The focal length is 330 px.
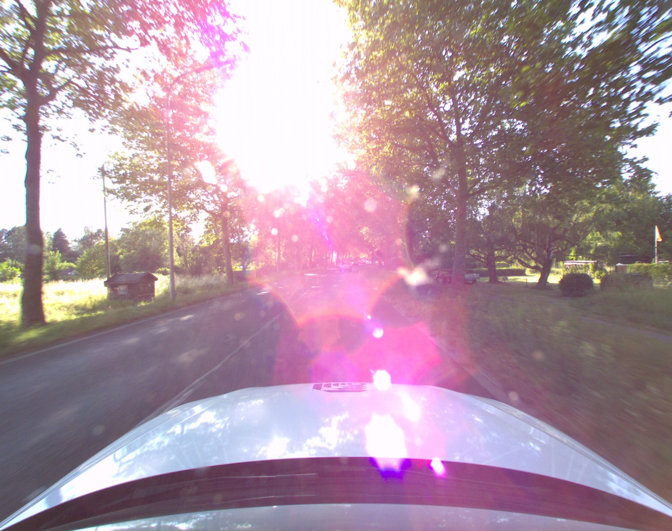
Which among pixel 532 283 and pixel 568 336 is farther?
pixel 532 283

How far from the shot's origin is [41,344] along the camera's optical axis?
626 cm

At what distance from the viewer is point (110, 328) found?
788 centimetres

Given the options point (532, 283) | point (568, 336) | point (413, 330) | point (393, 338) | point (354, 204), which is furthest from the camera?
point (532, 283)

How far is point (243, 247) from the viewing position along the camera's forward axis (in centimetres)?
5188

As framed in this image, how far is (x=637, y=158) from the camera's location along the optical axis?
12490mm

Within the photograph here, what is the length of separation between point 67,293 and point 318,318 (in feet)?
106

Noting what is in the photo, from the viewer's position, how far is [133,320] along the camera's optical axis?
894 cm

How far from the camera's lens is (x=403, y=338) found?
652cm

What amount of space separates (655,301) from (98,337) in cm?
2027

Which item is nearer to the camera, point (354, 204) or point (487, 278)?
point (354, 204)

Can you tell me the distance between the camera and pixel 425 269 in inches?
2489

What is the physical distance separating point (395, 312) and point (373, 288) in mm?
8853

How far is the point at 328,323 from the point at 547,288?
24.3 meters

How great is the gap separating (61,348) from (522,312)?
341 inches

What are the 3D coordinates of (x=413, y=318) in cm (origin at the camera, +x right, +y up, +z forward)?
(203, -138, 858)

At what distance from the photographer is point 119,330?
7.68 metres

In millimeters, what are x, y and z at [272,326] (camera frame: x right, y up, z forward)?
(-1556, -1468, 7931)

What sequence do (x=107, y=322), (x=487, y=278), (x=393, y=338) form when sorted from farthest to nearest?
1. (x=487, y=278)
2. (x=107, y=322)
3. (x=393, y=338)

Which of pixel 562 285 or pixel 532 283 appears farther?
pixel 532 283

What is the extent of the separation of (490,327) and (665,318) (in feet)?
36.1

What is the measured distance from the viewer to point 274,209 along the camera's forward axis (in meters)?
27.9

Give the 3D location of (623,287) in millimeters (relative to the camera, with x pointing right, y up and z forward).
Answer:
(14562, -1110, 16621)
